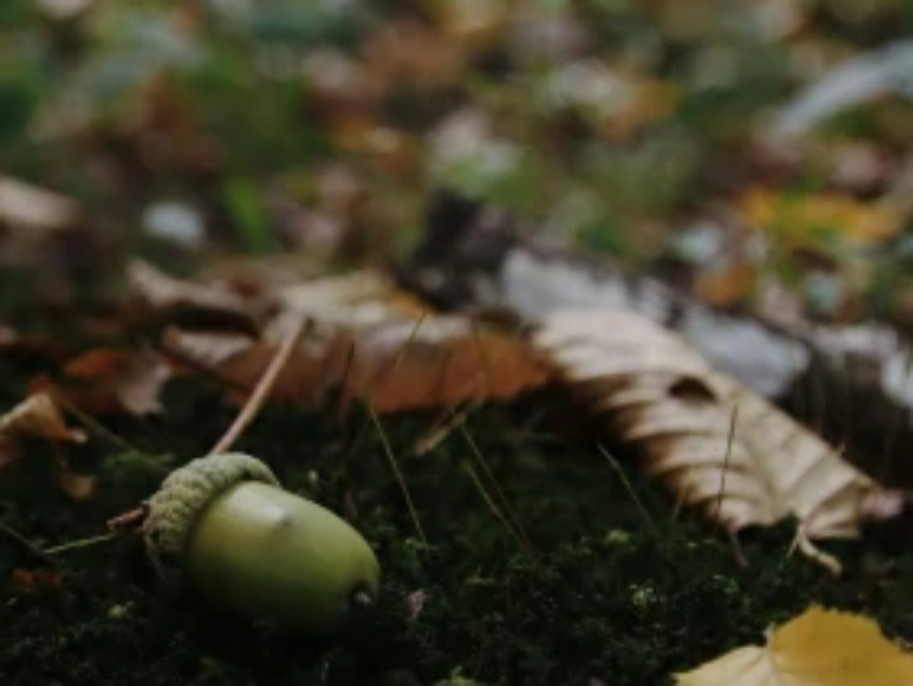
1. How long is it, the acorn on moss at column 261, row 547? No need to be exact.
About 1 inch
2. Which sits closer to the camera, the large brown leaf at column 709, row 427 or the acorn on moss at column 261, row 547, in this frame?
The acorn on moss
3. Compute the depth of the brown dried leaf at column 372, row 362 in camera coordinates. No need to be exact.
About 13 inches
